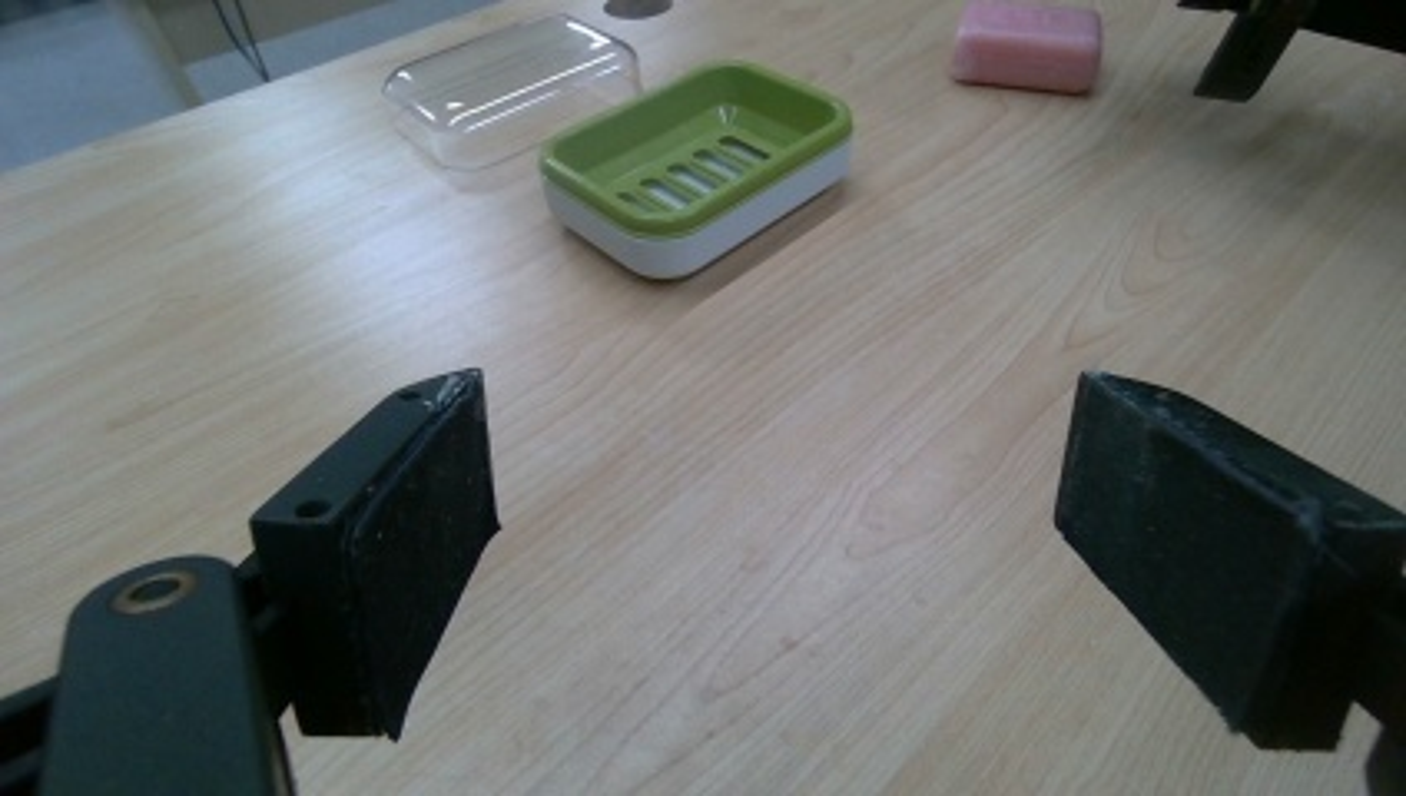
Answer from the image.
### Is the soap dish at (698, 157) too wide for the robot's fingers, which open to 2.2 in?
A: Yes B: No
A

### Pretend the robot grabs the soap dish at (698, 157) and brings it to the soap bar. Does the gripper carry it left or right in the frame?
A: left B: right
B

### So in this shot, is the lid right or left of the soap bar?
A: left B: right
A

